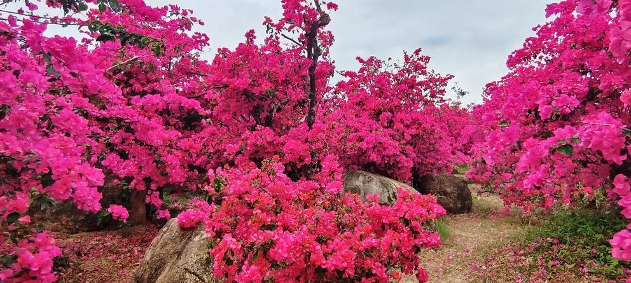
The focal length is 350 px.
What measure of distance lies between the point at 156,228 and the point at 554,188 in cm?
789

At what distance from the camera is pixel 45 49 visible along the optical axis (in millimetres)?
2879

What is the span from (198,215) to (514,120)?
3.89 metres

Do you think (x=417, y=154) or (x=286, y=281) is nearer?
(x=286, y=281)

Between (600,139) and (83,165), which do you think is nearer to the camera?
(600,139)

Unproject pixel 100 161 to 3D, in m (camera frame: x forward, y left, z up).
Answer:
(6.10, 3.57, -0.33)

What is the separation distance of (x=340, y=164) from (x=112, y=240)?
200 inches

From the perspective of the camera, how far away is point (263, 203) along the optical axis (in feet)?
11.1

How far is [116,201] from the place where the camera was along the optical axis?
7904 millimetres

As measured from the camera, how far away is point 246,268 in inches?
119

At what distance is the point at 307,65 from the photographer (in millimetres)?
8048

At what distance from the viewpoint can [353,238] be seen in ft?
10.3

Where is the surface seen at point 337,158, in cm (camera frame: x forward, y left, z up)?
(680, -45, -34)

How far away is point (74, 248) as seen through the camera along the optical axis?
642 cm

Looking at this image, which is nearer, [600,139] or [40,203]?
[600,139]

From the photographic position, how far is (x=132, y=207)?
306 inches

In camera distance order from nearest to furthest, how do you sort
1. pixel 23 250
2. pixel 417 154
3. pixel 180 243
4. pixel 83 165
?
pixel 23 250, pixel 83 165, pixel 180 243, pixel 417 154

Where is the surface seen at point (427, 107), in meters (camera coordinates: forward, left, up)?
(12.09, -3.99, 1.19)

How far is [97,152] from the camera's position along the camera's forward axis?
5783 mm

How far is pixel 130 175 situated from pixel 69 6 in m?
3.35

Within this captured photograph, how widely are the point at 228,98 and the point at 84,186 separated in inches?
199

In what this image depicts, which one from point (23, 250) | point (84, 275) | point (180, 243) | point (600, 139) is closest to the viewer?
point (600, 139)

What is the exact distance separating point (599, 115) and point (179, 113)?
305 inches
